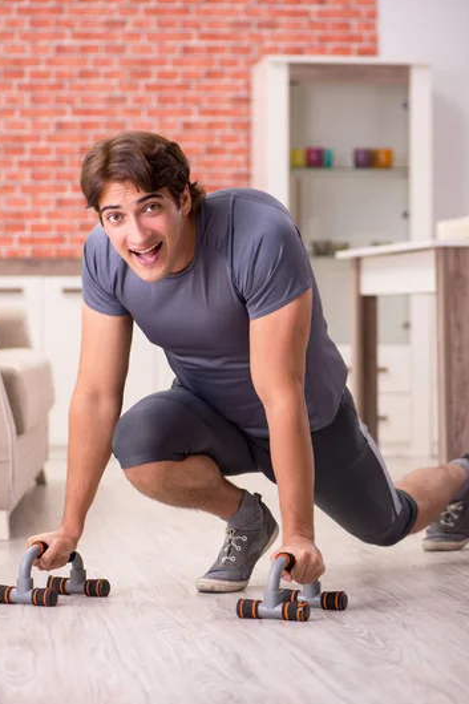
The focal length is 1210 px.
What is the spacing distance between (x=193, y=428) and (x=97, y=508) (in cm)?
154

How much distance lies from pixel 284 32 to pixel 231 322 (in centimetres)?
393

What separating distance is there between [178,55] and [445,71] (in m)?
1.32

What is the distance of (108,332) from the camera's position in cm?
236

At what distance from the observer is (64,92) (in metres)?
5.83

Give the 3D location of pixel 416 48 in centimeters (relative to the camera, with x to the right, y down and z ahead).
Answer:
(90, -150, 594)

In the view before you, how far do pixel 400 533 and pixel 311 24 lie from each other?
12.6ft

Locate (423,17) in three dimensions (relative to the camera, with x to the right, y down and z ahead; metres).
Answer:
(0.93, -1.65, 5.94)

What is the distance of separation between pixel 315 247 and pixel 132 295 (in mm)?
3398

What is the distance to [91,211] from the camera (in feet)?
19.1

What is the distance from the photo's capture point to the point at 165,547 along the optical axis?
3.09 metres

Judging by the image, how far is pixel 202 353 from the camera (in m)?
2.38

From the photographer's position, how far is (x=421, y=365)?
549cm

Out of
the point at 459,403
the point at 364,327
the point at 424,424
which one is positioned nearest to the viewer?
the point at 459,403

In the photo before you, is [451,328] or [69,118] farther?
[69,118]

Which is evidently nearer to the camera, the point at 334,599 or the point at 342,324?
the point at 334,599

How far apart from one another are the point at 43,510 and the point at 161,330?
1611 mm

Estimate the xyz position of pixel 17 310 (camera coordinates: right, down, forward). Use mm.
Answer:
(-824, -159, 4582)

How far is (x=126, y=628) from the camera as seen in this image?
217 cm

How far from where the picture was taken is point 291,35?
5908 millimetres

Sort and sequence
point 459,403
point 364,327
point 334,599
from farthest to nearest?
point 364,327, point 459,403, point 334,599

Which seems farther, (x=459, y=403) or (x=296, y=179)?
(x=296, y=179)

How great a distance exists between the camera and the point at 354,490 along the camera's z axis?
2.49m
